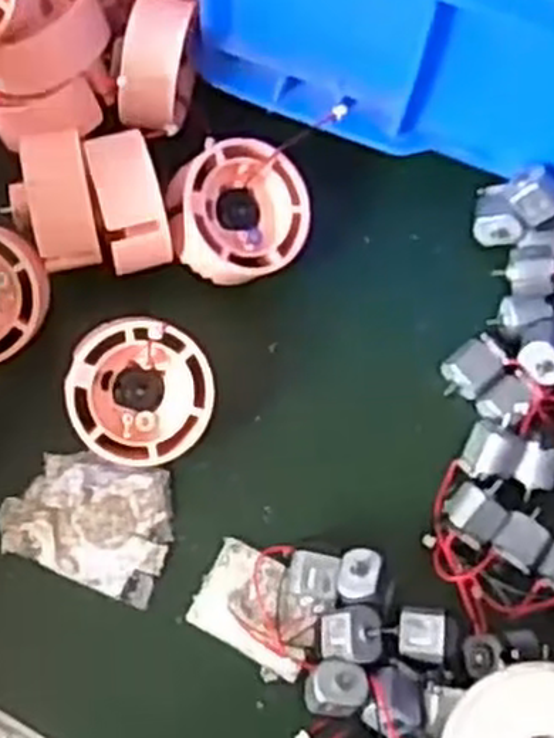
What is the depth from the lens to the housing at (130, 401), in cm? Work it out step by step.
Opposite edges: (62, 390), (216, 390)
Real size parallel to the image plane ~ 5.9 cm
Size in the image = 216 - 62 = 154 px
Focal length ~ 1000 px
Depth = focal length * real size / size in the image = 1000 * 5.9 / 154 = 38.3 cm
